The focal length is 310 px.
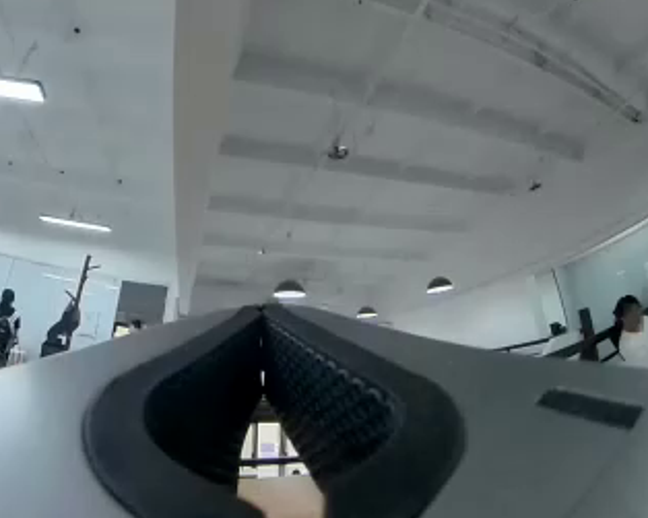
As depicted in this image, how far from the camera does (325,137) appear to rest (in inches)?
140.43

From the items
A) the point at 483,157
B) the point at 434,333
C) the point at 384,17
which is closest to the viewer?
the point at 384,17

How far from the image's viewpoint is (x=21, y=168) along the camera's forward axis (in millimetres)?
3497

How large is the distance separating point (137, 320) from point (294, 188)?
12.400 ft

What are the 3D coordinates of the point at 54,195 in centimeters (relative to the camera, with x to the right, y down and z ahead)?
(-493.7, -86.7, 440.3)

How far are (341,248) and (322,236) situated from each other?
2.218 ft

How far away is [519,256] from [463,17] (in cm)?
537.2

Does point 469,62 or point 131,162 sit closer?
point 469,62

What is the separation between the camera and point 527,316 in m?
5.983

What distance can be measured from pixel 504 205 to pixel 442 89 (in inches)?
158.59

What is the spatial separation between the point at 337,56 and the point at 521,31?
65.78 inches

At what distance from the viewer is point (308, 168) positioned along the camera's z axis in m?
4.146

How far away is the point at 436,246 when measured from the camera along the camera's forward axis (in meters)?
7.355

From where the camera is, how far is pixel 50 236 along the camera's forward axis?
15.096 ft

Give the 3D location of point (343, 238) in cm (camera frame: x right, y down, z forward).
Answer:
(40.1, -40.4, 643.4)

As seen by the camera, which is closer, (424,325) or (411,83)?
(411,83)

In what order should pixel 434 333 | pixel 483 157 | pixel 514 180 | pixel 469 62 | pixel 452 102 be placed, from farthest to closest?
pixel 434 333 > pixel 514 180 > pixel 483 157 > pixel 452 102 > pixel 469 62

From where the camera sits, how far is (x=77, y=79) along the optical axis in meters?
2.164

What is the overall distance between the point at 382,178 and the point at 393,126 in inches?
42.49

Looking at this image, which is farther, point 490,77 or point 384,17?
point 490,77

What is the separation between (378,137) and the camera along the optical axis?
12.108ft

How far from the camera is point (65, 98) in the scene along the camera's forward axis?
235.8cm

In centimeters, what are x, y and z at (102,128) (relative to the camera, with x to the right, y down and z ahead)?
(-269.3, -144.9, 293.8)
